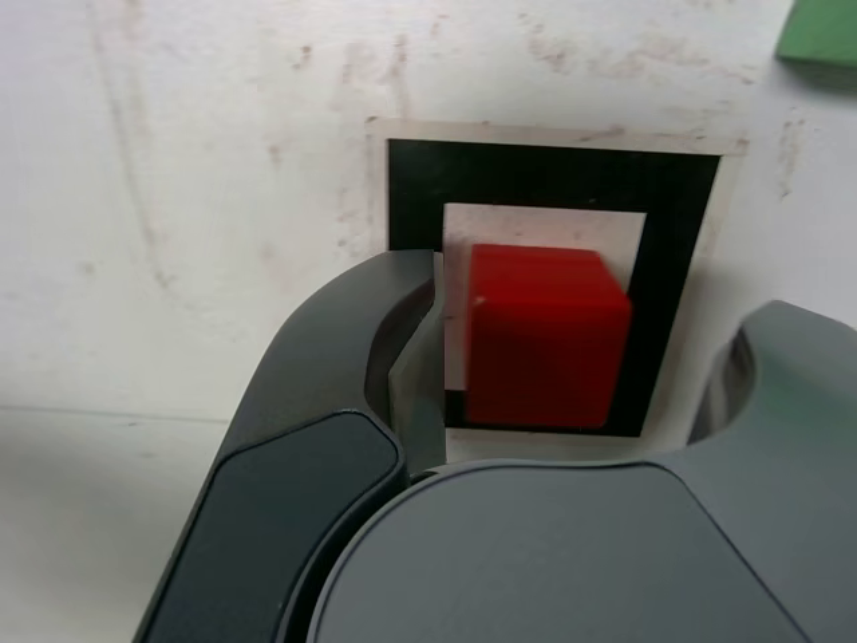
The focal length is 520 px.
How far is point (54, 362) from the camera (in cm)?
19.6
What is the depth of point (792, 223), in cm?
15.6
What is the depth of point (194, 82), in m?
0.14
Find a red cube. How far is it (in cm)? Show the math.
Position in the image: (549, 314)
Edge pixels: (468, 333), (624, 341)
Apparent size = sqrt((624 - 468)^2 + (341 - 333)^2) = 156 px
Actual size ≈ 4.0 cm
Depth = focal length * actual size / apparent size = 520 * 4.0 / 156 = 13.3 cm
